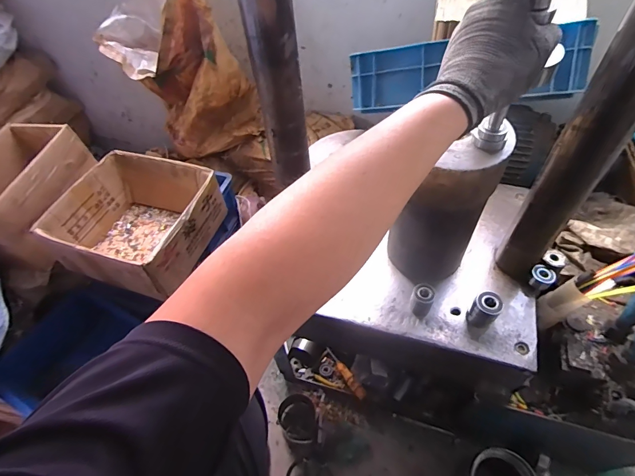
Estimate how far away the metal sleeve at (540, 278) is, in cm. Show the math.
Edge pixels: (553, 270), (534, 290)
True span ≈ 4.5 cm
Span in the image = √((553 - 534)² + (290 - 270)²) = 28 px
Focal length ≈ 370 px
Distance = focal length · true span / span in the image = 370 · 4.5 / 28 = 59.5 cm
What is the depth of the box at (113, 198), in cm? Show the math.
Edge pixels: (61, 195), (209, 243)
True span ≈ 36.3 cm
Span in the image = √((209 - 61)² + (243 - 195)²) = 156 px
Distance = focal length · true span / span in the image = 370 · 36.3 / 156 = 86.1 cm
